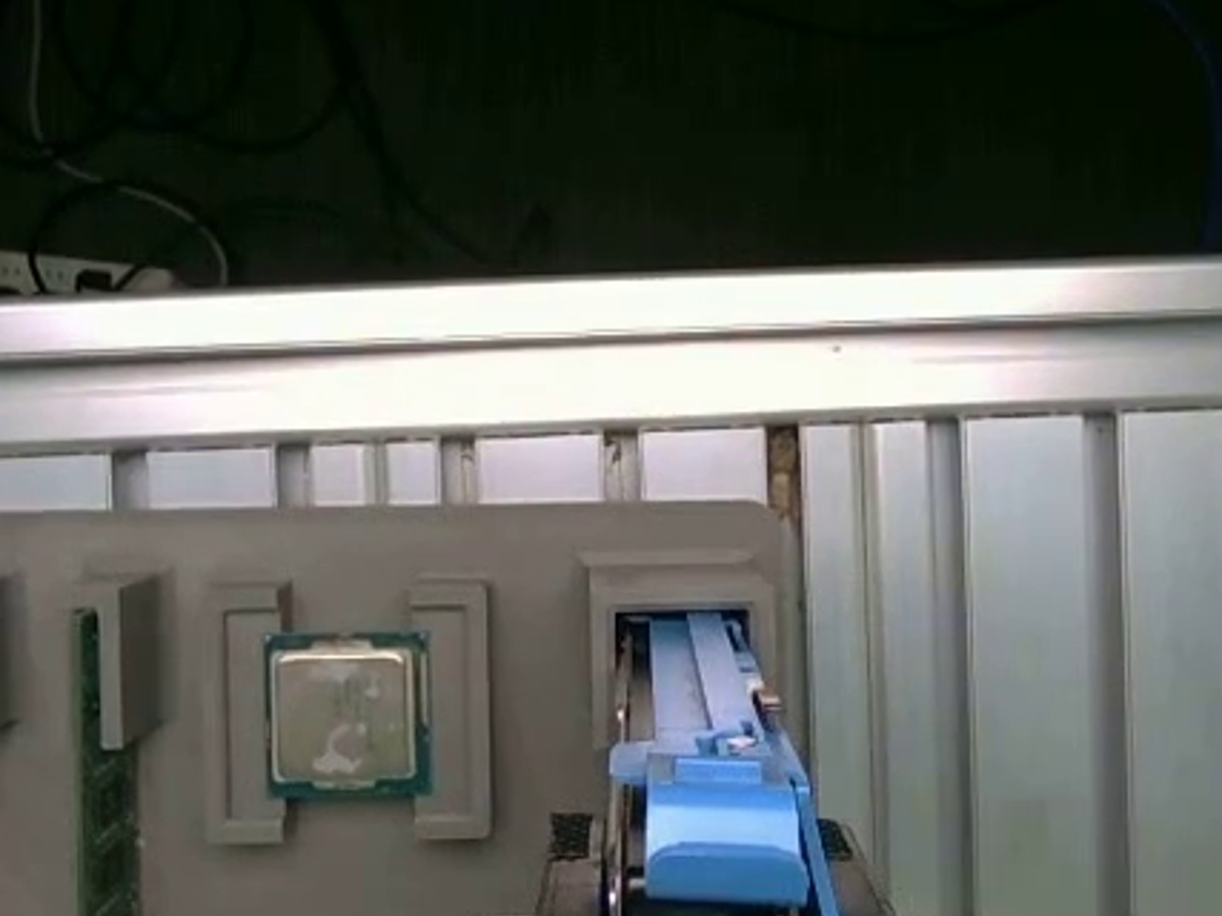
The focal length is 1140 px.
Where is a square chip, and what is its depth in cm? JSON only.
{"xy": [347, 694], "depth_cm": 25.8}
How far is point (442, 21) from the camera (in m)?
1.108
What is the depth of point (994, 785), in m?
0.285
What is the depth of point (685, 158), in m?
1.118
